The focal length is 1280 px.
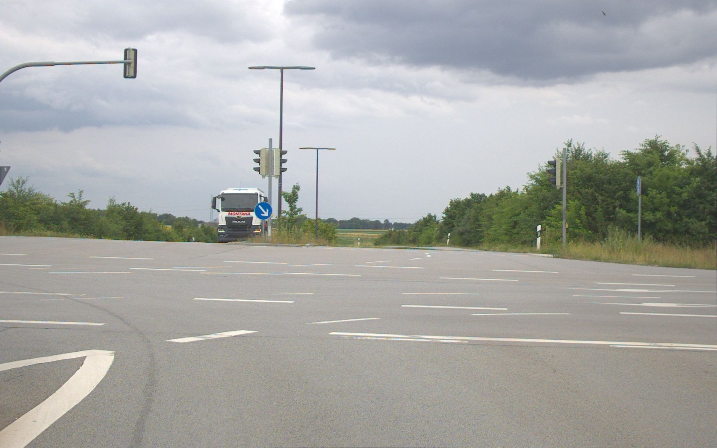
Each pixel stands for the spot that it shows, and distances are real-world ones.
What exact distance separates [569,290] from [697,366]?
974cm

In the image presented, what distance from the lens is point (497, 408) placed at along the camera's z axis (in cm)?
960

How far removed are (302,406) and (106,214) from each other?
5875 cm

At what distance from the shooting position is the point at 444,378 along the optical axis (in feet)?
36.5

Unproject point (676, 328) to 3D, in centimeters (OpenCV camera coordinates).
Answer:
(400, 135, 1595)

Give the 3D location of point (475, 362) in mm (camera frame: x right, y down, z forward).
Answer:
(1144, 1364, 12303)

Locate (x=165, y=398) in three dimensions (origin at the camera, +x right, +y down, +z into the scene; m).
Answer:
(-1.45, 1.35, 9.72)

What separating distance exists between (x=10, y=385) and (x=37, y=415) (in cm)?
136

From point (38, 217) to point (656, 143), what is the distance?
83.8 feet

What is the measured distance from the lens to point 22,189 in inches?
2273

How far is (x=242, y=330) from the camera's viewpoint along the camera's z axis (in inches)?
566

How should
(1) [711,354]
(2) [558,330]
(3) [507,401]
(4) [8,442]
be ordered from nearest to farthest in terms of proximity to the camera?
(4) [8,442] < (3) [507,401] < (1) [711,354] < (2) [558,330]

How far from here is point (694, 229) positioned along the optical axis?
46.7 m

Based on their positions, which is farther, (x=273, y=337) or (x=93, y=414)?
(x=273, y=337)

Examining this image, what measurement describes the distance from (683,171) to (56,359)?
1550 inches

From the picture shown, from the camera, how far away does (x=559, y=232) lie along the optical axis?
1910 inches

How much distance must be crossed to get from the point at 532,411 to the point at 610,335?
18.6 feet

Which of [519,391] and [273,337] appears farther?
[273,337]

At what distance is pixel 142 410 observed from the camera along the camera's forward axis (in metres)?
9.14

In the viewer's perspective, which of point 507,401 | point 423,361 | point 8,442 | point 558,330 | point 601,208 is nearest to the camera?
point 8,442

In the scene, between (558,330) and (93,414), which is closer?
(93,414)

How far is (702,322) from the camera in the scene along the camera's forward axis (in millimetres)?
16931

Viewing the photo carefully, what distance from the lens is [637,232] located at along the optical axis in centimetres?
3971
